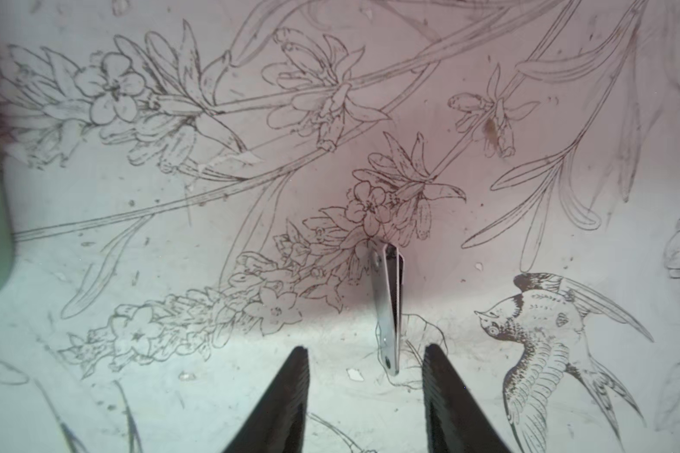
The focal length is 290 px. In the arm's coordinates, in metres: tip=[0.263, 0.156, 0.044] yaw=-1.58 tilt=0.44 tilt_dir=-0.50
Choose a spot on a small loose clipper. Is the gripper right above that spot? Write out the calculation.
Small loose clipper: pixel (387, 308)
Spot straight below the gripper: (350, 311)
Gap right in the picture: about 0.016 m
Gap up in the picture: about 0.002 m
Picture right, in the arm's axes = (cos(yaw), sin(yaw)) = (cos(-1.58), sin(-1.58)) = (-0.009, -1.000)
Picture up, in the arm's axes = (-sin(yaw), cos(yaw)) = (1.000, -0.009)
Move = gap right * picture right + gap up * picture up = 0.016 * (-0.009, -1.000) + 0.002 * (1.000, -0.009) = (0.002, -0.016) m
Target = tip + move = (0.263, 0.156) + (0.002, -0.016) = (0.265, 0.140) m
Distance to move = sqrt(0.002^2 + (-0.016)^2) = 0.016 m
Lined up (within 0.02 m)? 0.016 < 0.02, so yes
